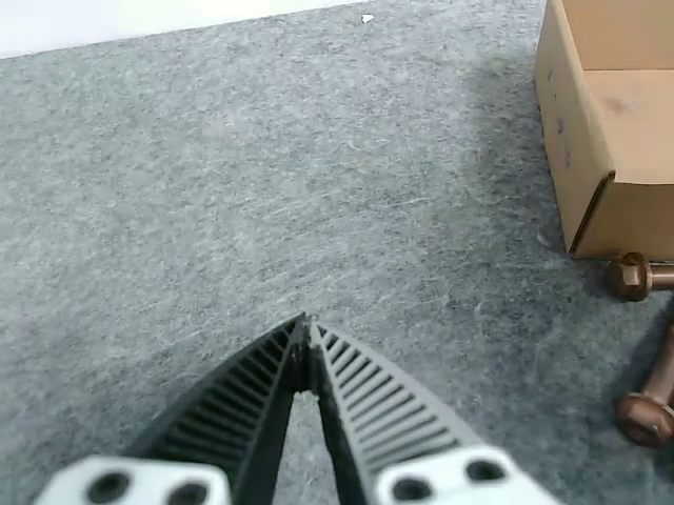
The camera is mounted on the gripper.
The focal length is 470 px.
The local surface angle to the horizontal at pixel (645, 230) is 89°.
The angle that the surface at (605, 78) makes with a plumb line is 87°.
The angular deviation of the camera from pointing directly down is 39°.
